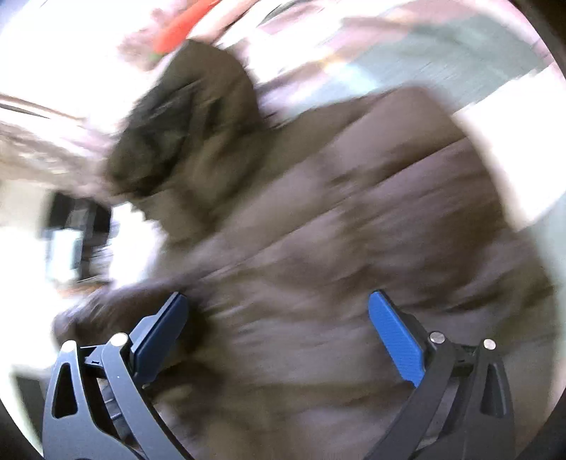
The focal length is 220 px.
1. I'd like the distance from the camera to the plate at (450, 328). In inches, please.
Not in this picture.
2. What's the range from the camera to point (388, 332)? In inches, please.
3.5in.
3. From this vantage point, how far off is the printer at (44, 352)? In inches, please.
No printer visible.
